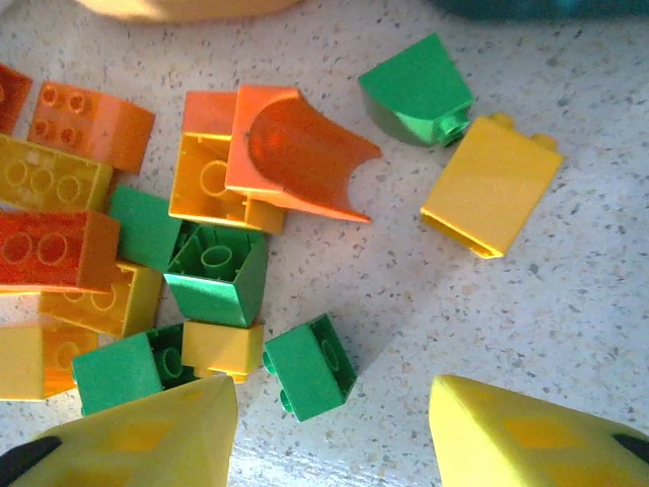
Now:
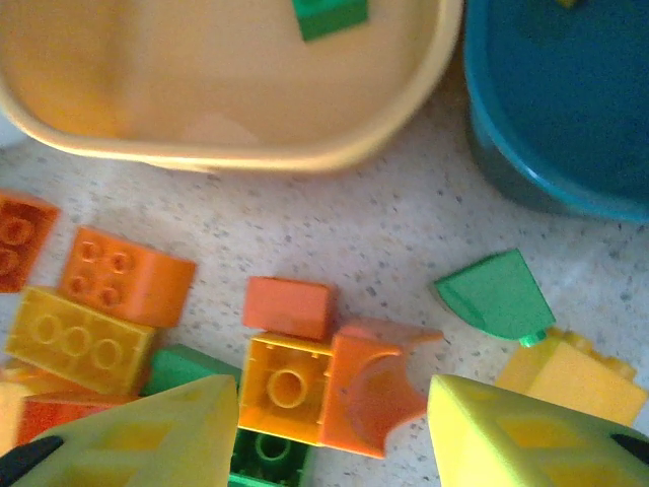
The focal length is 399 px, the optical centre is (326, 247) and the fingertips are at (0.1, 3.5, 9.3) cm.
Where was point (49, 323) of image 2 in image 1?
[18, 166]
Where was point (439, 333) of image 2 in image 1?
[377, 151]
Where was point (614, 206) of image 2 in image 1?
out of view
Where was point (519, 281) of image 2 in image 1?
[437, 61]
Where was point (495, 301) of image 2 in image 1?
[413, 85]
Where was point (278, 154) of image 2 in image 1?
out of view
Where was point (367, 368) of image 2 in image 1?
[268, 115]
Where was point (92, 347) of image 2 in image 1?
[56, 184]
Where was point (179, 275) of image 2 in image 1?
[138, 123]
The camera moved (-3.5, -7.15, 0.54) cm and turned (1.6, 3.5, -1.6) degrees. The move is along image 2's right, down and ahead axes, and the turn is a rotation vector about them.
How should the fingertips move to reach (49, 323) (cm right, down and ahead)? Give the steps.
In image 1: (18, 166)
Lens distortion: small
With the camera's turn undone = (18, 166) rotated by (-1.6, -3.5, 1.6) degrees = (-19, 164)
Shift in y = 164 - 323 = -159 px
Pixels from centre = 164 - 247 = -83 px
Depth = (focal length * move down - pixels from centre * move ahead) / shift = (399 * (-7.15) - (-83) * 0.54) / (-159) = (-2852.85 - (-44.82)) / (-159) = -2808.03 / (-159) = 17.7 cm
Right of the camera ~ -12.5 cm
Down from the camera ~ 3.4 cm
Offset = (right, down, depth) - fingertips = (-12.5, 3.4, 17.7) - (0.1, 3.5, 9.3) = (-12.6, -0.1, 8.4) cm
If I closed now, would that point be between the fingertips? no
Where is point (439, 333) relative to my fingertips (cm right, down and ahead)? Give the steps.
In image 1: (377, 151)
Lens distortion: small
With the camera's turn undone = (377, 151) rotated by (-1.6, -3.5, 1.6) degrees = (355, 164)
Shift in y = 164 - 333 = -169 px
Pixels from centre = 164 - 247 = -83 px
Depth = (focal length * move down - pixels from centre * move ahead) / shift = (399 * (-7.15) - (-83) * 0.54) / (-169) = (-2852.85 - (-44.82)) / (-169) = -2808.03 / (-169) = 16.6 cm
Right of the camera = (x - centre x) * depth / focal length = (439 - 326) * 16.6 / 399 = 4.7 cm
Down from the camera = (y - centre y) * depth / focal length = (333 - 247) * 16.6 / 399 = 3.6 cm
Offset = (right, down, depth) - fingertips = (4.7, 3.6, 16.6) - (0.1, 3.5, 9.3) = (4.6, 0.1, 7.3) cm
If I closed now, would that point be between the fingertips? no
